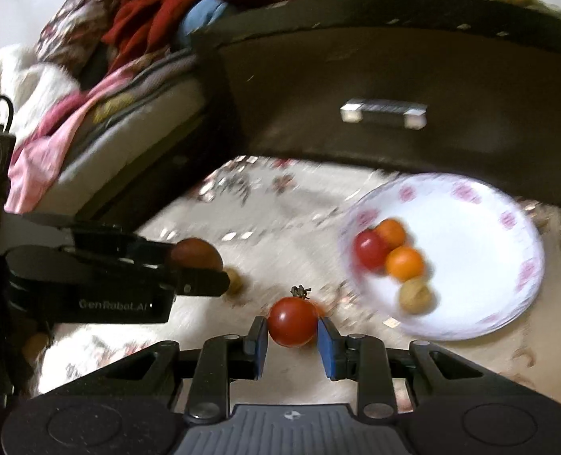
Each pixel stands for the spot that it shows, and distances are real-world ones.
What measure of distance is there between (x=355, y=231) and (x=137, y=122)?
321 mm

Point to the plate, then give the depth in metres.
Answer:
[492, 226], 0.229 metres

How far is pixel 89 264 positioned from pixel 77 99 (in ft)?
1.235

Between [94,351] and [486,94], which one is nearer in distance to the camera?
[486,94]

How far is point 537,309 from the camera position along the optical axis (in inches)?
6.65

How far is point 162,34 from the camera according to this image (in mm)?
377

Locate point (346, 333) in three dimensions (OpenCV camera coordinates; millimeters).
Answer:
(52, 83, 218)

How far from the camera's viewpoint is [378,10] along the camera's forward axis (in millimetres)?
219

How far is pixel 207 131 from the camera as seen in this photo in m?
0.479

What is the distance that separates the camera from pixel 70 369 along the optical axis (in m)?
0.242

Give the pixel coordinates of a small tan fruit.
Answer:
[234,281]

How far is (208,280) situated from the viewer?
17.1cm

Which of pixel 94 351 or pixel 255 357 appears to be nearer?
pixel 255 357

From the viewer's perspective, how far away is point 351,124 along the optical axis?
33.4 centimetres

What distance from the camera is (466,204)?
0.834 ft

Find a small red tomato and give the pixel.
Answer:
(292, 322)

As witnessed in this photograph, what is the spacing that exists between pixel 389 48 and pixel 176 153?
0.341 metres

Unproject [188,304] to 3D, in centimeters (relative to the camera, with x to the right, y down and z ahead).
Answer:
(-9.3, 7.6, 28.1)

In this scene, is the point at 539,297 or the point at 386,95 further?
the point at 386,95

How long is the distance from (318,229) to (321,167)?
109 mm
